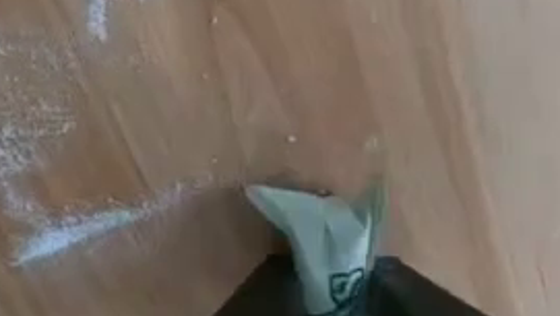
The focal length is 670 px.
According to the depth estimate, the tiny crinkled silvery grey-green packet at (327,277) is 4.2 inches from the camera.
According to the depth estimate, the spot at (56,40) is 3.8 inches from the camera.
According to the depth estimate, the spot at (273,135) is 4.1 inches from the camera.
